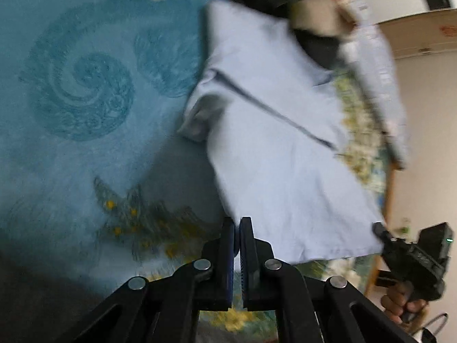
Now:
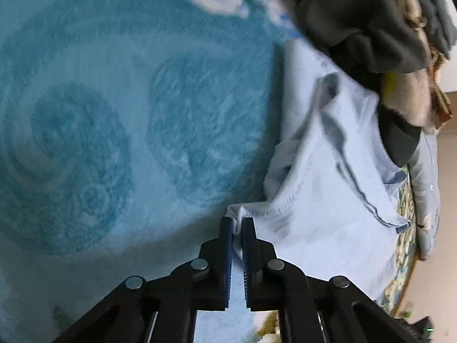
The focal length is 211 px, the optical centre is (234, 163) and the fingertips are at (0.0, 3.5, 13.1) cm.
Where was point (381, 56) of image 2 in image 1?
out of view
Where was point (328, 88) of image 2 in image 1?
[238, 26]
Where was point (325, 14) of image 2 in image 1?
out of view
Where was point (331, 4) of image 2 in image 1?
out of view
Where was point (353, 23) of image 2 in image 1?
out of view
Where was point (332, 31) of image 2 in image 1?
out of view
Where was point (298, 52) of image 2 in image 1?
[214, 9]
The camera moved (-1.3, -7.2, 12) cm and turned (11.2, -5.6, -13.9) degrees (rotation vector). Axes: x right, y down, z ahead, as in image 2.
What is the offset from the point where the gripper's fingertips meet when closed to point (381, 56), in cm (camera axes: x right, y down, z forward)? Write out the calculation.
In image 1: out of view, so can't triangulate
Estimated depth ≈ 17.3 cm
Right of the camera ≈ 16.7 cm
Down from the camera ≈ -12.2 cm
Offset = (right, down, depth) - fingertips = (16.7, -12.2, 17.3) - (0.0, 3.5, 13.1) = (16.7, -15.7, 4.2) cm
Would closing now pinch that exact spot? no
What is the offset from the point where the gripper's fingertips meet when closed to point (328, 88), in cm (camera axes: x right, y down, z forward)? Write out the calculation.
In image 1: (238, 26)
Lens distortion: significant, but it mostly cancels in the depth
Without the rotation = (238, 26) rotated by (-11.2, 5.6, 13.9) degrees = (283, 84)
Disparity in x = 283 - 328 = -45 px
Pixels from centre = 283 - 234 = 49 px
Depth = (focal length * move right - pixels from centre * move ahead) / disparity = (211 * (-1.3) - 49 * 12) / (-45) = (-274.3 - 588) / (-45) = -862.3 / (-45) = 19.2 cm
Right of the camera ≈ 9.7 cm
Down from the camera ≈ -7.7 cm
Offset = (right, down, depth) - fingertips = (9.7, -7.7, 19.2) - (0.0, 3.5, 13.1) = (9.7, -11.2, 6.1) cm
Would closing now pinch that exact spot? no
